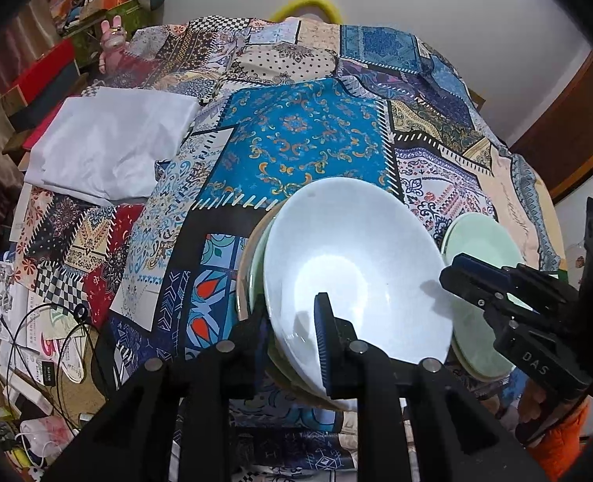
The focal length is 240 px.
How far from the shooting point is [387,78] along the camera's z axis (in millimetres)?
395

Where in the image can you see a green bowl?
(258, 269)

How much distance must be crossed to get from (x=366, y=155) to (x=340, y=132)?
44mm

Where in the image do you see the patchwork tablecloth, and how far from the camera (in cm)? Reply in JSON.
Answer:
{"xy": [306, 144], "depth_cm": 25.4}

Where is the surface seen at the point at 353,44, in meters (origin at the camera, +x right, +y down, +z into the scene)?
(0.180, -0.613, 0.548)

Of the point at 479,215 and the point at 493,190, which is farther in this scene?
the point at 493,190

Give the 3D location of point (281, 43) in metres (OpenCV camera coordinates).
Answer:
(-0.038, -0.491, 0.450)

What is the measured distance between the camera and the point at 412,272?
156 mm

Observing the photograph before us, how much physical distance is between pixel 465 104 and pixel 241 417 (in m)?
0.813

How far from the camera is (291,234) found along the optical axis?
0.435 ft

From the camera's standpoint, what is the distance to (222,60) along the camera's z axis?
0.576 m

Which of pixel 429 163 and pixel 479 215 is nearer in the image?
pixel 479 215

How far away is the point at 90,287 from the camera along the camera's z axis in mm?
268

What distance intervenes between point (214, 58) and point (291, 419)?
34.77 inches

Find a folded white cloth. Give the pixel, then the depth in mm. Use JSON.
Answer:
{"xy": [110, 144], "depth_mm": 364}

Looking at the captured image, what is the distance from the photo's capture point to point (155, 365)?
0.063 metres

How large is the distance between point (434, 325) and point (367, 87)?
1.330 ft

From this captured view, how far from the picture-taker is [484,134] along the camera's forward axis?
451mm

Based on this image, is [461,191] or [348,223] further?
[461,191]

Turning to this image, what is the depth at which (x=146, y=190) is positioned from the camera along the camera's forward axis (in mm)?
371
